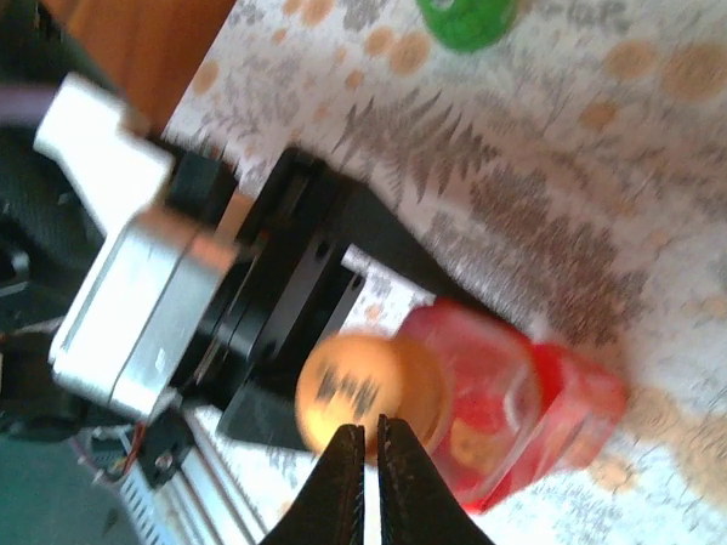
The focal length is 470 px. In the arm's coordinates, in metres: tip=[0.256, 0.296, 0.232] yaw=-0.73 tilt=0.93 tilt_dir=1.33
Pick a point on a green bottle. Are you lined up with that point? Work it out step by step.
Green bottle: at (469, 20)
Going straight down, the gripper lands at: (449, 441)
Gap right in the image ≈ -0.020 m (as if seen from straight overhead; perspective puts the point's pixel right of the landing spot)
Gap up in the image ≈ 0.283 m
Image right, in the arm's axes = (cos(yaw), sin(yaw)) = (cos(-0.73), sin(-0.73)) = (0.745, -0.667)
Image up, in the arm's axes = (-sin(yaw), cos(yaw)) = (0.667, 0.745)
Move = gap right × image right + gap up × image up = -0.020 × (0.745, -0.667) + 0.283 × (0.667, 0.745) = (0.174, 0.224) m
New position = tip + move = (0.256, 0.296) + (0.174, 0.224) = (0.430, 0.520) m
Distance to move = √(0.174² + 0.224²) = 0.284 m
Lined up (within 0.02 m)? 0.284 ≥ 0.02, so no
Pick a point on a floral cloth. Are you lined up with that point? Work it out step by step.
Floral cloth: at (566, 163)
Going straight down, the gripper lands at: (449, 441)
Gap right in the image ≈ 0.022 m
Gap up in the image ≈ 0.172 m
Image right, in the arm's axes = (cos(yaw), sin(yaw)) = (cos(-0.73), sin(-0.73)) = (0.745, -0.667)
Image up, in the arm's axes = (-sin(yaw), cos(yaw)) = (0.667, 0.745)
Move = gap right × image right + gap up × image up = 0.022 × (0.745, -0.667) + 0.172 × (0.667, 0.745) = (0.131, 0.113) m
New position = tip + move = (0.256, 0.296) + (0.131, 0.113) = (0.387, 0.409) m
Distance to move = √(0.131² + 0.113²) = 0.173 m
Lined up (within 0.02 m)? 0.173 ≥ 0.02, so no
